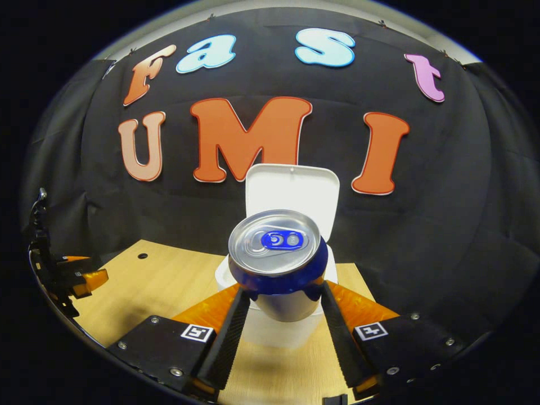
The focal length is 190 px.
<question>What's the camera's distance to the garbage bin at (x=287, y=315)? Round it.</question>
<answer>12 cm</answer>
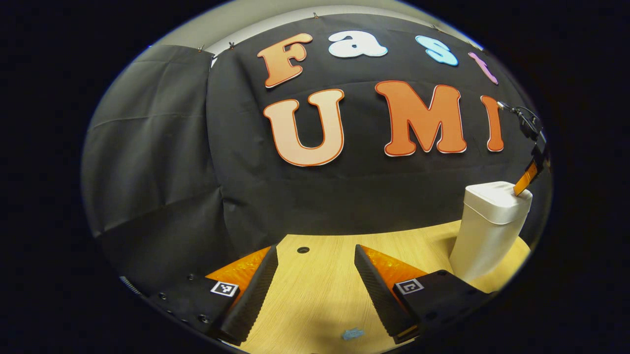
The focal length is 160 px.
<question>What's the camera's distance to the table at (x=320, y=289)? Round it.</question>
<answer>30 cm</answer>
